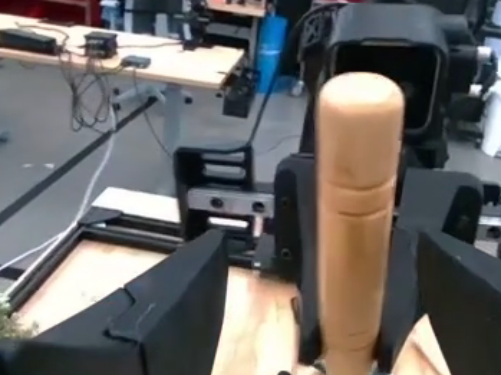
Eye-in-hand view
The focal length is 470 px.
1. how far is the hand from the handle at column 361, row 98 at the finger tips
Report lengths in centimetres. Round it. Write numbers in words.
Four centimetres
